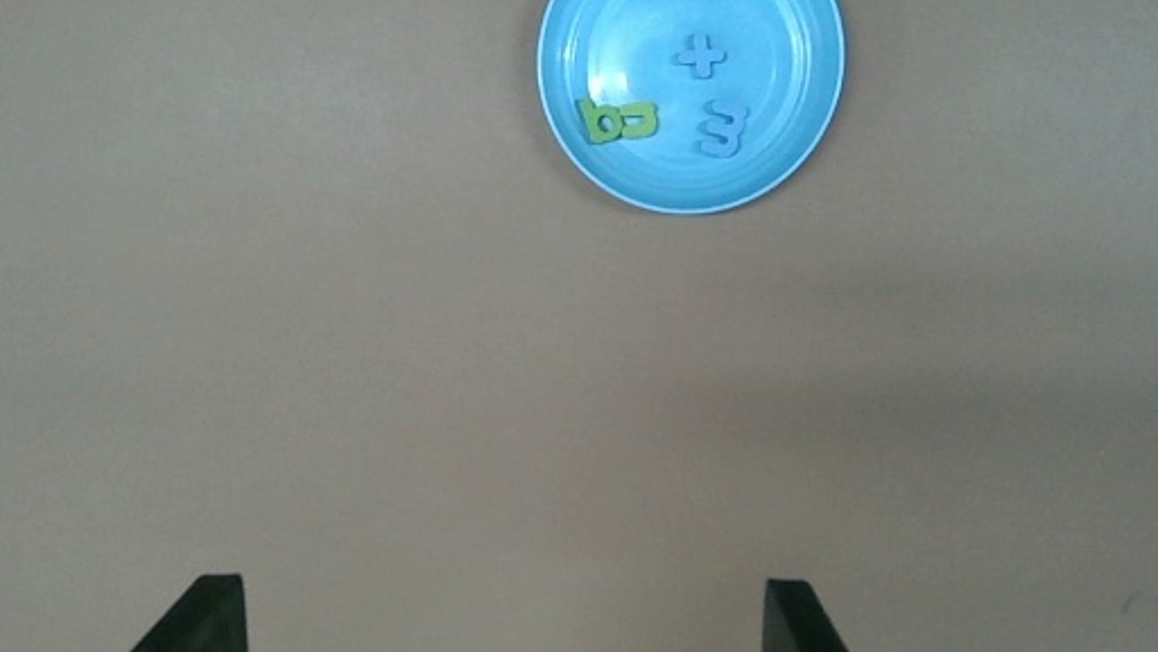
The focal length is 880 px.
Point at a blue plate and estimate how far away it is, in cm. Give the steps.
Position in the image: (690, 50)
Edge pixels: (539, 58), (844, 58)
Apparent size = 844 − 539 = 305 px
True size ≈ 19.9 cm
Depth = focal length × true size / apparent size = 880 × 19.9 / 305 = 57.4 cm
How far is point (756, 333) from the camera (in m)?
0.617
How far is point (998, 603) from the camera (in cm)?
62.9
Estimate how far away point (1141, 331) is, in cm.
59.6
